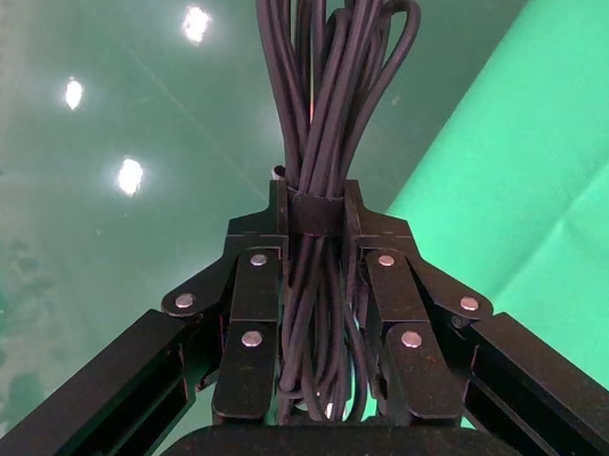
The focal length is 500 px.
the small strap how wide
Measure in mm. Tell me briefly. I'd say 16 millimeters.
What's the z-distance of the small strap from the camera? Measure in mm. Tell me briefly. 151 millimeters, roughly.
